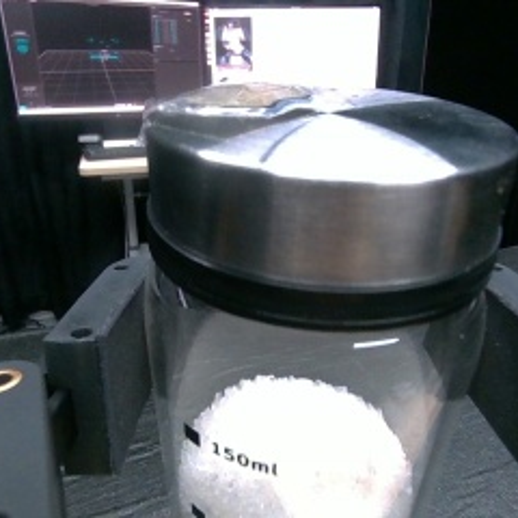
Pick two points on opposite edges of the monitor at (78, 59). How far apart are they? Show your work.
Real span ≈ 73.8 cm
Edge pixels: (9, 59), (201, 59)
Span in pixels = 201 - 9 = 192 px
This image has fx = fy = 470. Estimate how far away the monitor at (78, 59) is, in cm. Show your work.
Distance from the camera = focal length × real span / span in pixels = 470 × 73.8 / 192 = 180.7 cm
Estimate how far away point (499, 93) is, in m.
1.15
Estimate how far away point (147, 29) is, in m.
1.88
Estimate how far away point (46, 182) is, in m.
2.13
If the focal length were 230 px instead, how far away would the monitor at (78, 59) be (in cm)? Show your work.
Distance from the camera = focal length × real span / span in pixels = 230 × 73.8 / 192 = 88.4 cm
